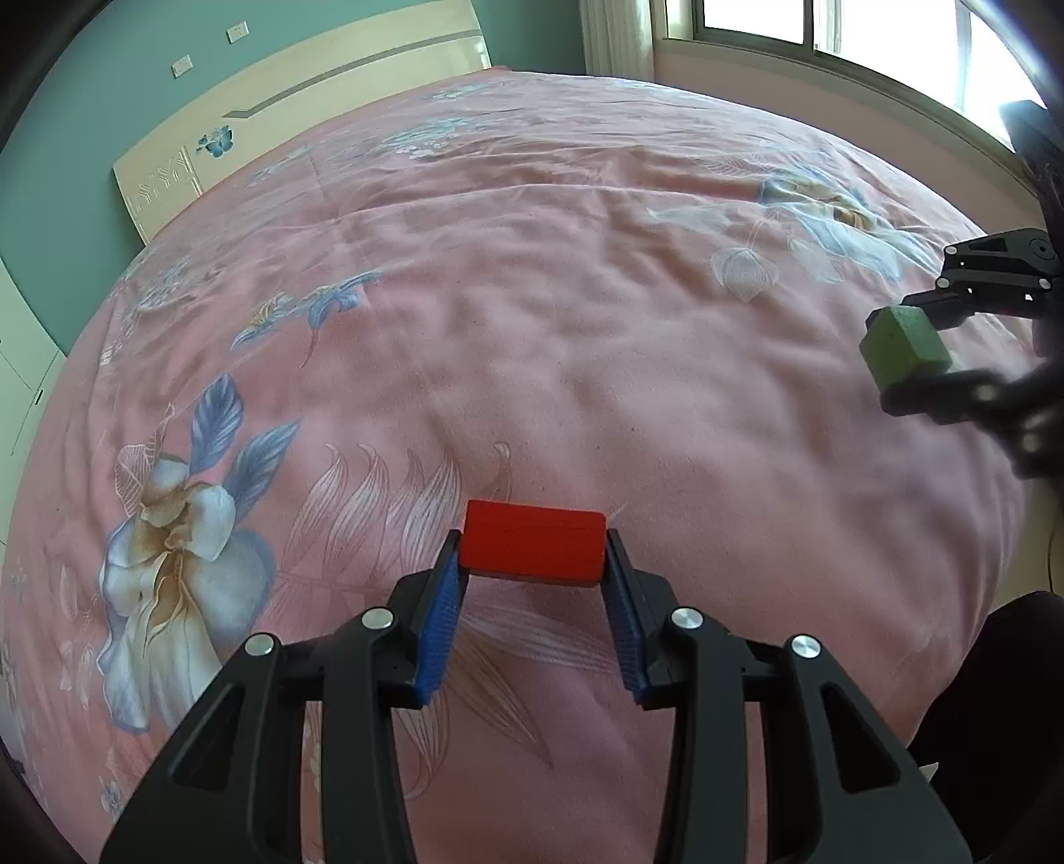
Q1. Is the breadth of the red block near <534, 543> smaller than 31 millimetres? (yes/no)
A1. yes

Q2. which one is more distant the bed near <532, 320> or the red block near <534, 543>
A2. bed

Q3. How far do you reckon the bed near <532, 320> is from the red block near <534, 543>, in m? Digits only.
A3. 0.15

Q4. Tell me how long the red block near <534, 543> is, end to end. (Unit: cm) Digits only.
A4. 4

